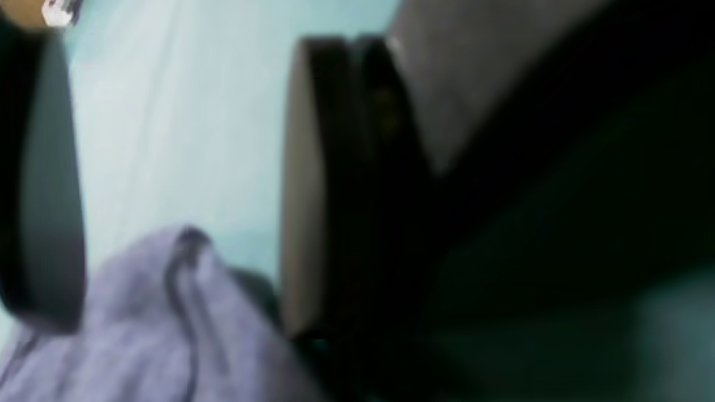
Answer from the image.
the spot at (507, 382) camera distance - 9.7 cm
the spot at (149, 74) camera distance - 34.1 cm
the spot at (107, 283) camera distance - 20.7 cm
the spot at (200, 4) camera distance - 31.9 cm
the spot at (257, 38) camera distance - 22.8 cm
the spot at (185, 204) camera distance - 20.9 cm
